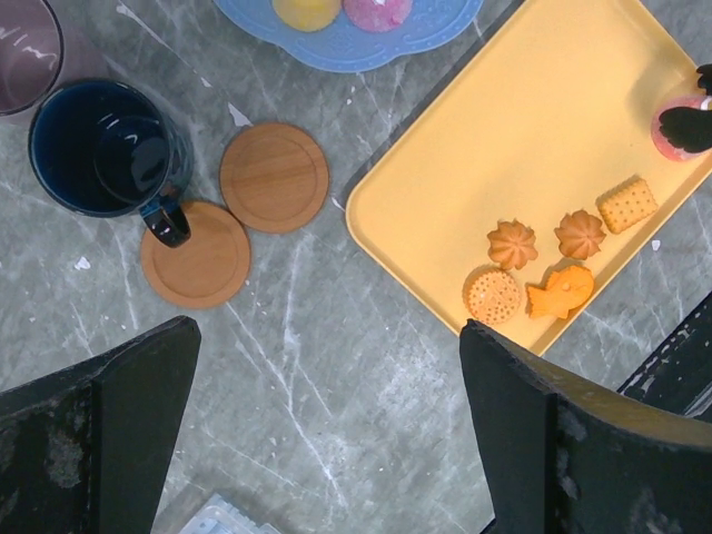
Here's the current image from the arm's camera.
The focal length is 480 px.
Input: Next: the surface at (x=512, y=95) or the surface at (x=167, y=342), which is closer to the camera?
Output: The surface at (x=167, y=342)
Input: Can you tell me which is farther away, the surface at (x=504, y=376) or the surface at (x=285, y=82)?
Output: The surface at (x=285, y=82)
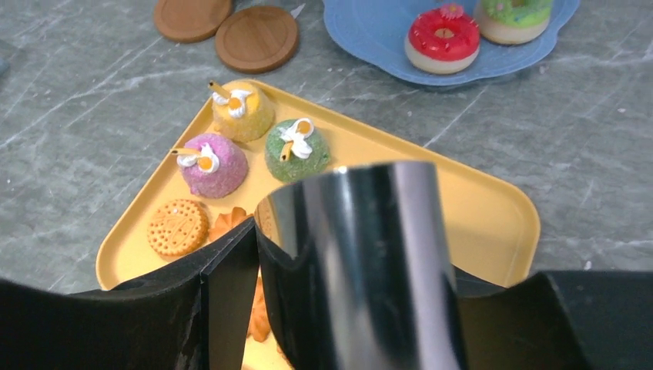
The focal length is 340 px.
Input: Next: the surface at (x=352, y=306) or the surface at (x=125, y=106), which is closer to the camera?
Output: The surface at (x=352, y=306)
